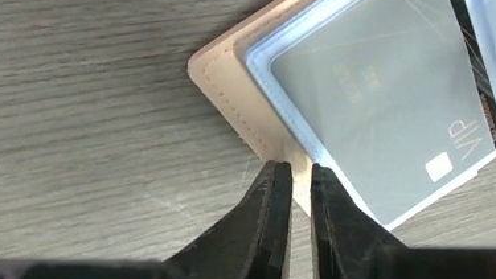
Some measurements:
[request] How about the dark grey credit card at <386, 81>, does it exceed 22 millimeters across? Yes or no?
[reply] yes
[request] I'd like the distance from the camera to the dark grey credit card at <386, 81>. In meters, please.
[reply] approximately 0.150 meters
